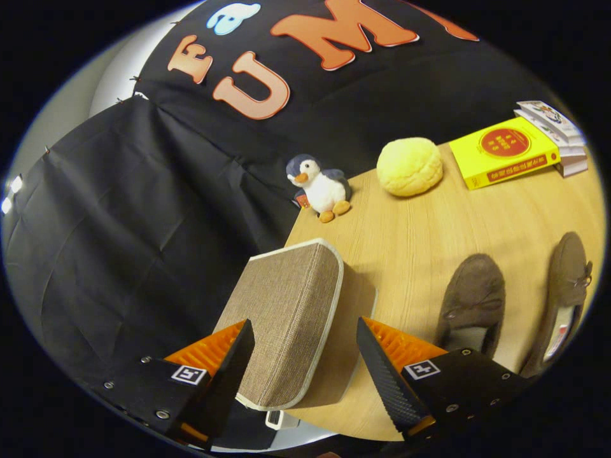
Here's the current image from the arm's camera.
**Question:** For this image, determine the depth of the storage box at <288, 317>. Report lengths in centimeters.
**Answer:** Maybe 21.4 cm.

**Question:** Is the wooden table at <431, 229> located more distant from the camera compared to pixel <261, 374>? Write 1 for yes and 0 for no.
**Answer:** 1

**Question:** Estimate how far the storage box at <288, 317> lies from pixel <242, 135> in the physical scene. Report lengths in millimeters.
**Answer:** My estimate is 954 mm.

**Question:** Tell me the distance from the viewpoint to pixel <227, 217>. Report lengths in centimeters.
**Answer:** About 101.6 cm from the camera.

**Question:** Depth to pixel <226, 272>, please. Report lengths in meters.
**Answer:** 0.900 m from the camera.

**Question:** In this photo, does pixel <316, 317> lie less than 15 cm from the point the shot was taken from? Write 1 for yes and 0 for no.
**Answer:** 0

